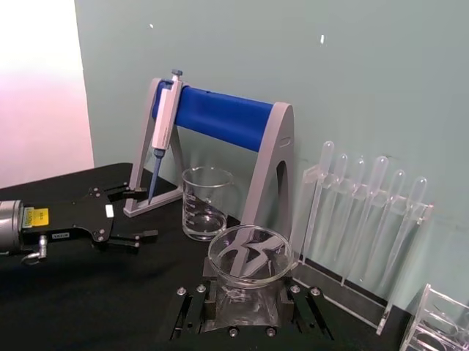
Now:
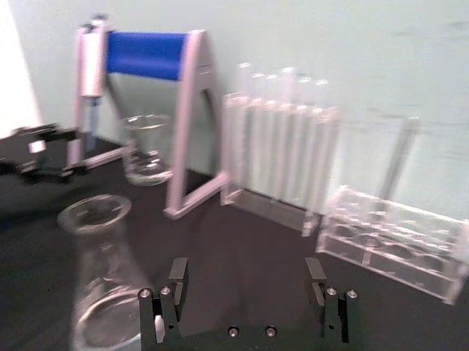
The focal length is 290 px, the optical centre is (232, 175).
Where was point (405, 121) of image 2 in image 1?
out of view
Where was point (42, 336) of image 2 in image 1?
out of view
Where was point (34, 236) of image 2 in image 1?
[92, 297]
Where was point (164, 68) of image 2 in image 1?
[242, 134]
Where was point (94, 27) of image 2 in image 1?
[171, 83]
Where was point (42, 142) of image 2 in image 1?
[112, 203]
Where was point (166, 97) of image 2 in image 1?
[229, 151]
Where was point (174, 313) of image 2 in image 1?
on the gripper
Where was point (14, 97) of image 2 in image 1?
[73, 122]
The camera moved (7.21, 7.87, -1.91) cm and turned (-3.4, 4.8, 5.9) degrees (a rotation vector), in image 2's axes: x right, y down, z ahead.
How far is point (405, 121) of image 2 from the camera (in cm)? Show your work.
Same point in image 1: out of view, so can't triangulate
Depth by eye ≈ 36.4 cm
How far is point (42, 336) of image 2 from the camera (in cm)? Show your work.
Same point in image 1: out of view, so can't triangulate
Depth by eye ≈ 27.4 cm
